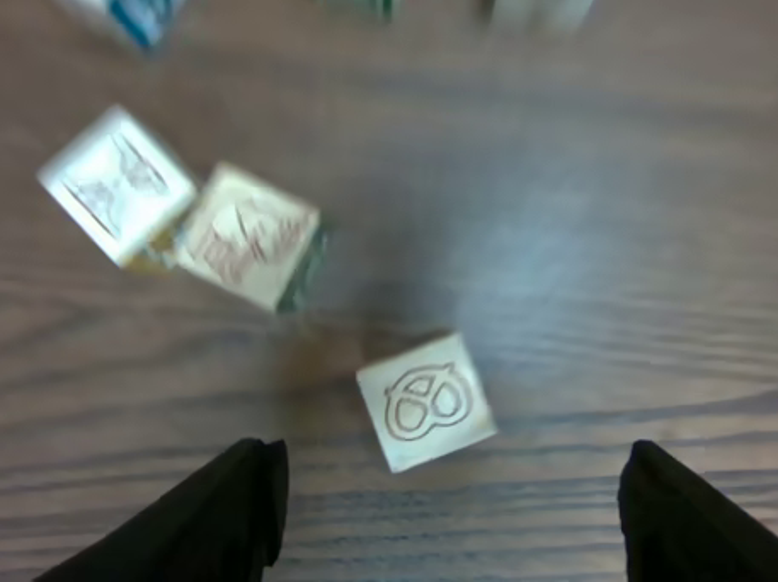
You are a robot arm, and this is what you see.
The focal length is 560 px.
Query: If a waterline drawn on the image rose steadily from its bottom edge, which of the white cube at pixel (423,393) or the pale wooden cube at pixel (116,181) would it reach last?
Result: the pale wooden cube
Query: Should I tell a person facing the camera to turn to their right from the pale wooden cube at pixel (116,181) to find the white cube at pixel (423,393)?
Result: no
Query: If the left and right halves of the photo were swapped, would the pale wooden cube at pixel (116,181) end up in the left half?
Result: no
